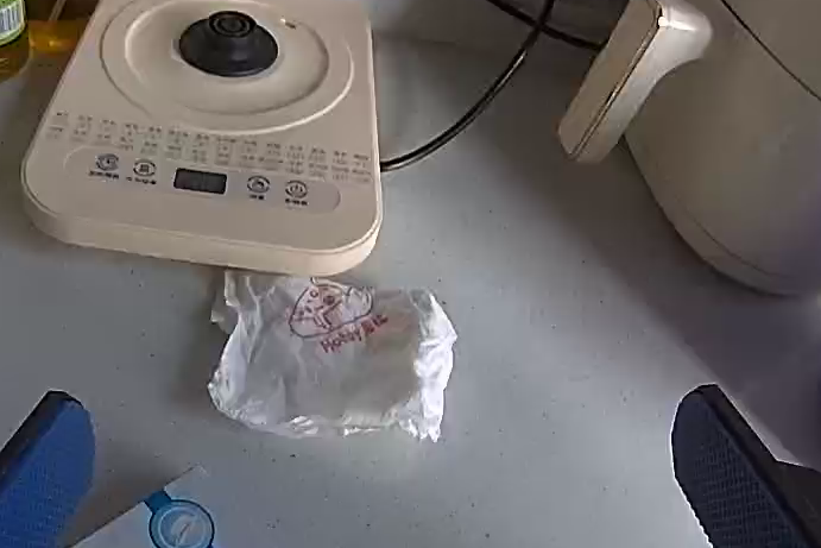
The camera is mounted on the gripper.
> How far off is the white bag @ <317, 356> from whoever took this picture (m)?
0.299 m
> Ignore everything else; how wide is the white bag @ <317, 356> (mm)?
95 mm
